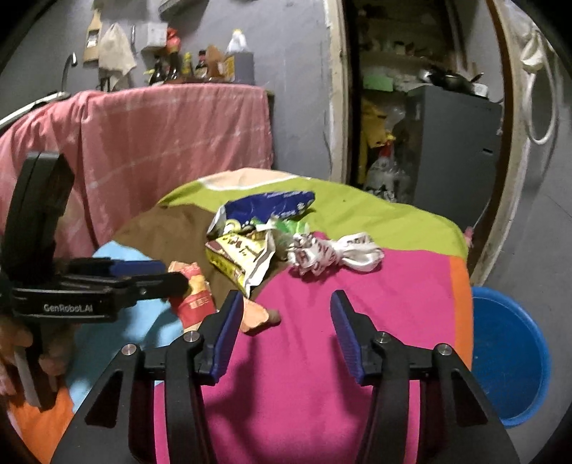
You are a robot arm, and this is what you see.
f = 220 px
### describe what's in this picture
Black gripper fingers reach over a table with a brightly coloured cloth and a small pile of crumpled wrappers, with a pink-draped counter, a dark cabinet and a blue tub behind.

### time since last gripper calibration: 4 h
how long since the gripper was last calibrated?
4 hours

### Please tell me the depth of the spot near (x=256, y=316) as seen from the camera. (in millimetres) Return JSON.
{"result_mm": 148}

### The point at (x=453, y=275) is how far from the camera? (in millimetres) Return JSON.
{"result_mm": 172}

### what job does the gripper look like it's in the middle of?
It looks like it's picking up or sorting crumpled wrappers on a table.

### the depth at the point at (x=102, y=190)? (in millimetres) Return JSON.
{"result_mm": 251}

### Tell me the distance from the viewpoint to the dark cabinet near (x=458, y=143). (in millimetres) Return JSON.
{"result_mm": 730}

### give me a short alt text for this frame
A black gripper over a colourful tablecloth scattered with crumpled packaging.

